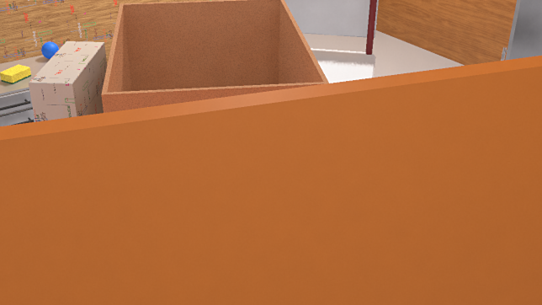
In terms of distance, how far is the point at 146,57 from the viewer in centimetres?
124.0

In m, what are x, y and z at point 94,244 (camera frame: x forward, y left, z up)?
(0.480, 0.129, -0.067)

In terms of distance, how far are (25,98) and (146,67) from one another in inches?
60.02

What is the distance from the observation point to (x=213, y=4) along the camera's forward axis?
1.209 metres

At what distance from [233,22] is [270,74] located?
0.130 m

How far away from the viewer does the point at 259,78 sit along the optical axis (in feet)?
4.247

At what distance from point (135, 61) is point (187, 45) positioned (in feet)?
0.337

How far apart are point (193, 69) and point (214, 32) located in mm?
84

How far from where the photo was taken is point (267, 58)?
1.276 metres

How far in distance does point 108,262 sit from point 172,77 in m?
0.811

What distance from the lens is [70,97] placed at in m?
0.902

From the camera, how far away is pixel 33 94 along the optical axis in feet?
2.963

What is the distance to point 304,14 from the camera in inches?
109.38

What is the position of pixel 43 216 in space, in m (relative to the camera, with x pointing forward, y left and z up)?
(0.456, 0.159, -0.045)

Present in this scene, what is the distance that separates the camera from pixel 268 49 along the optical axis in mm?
1267

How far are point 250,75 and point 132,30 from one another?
241 mm

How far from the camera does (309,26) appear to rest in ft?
9.185

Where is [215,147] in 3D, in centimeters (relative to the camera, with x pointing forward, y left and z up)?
(47.5, 4.0, 0.4)

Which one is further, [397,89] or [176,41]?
[176,41]
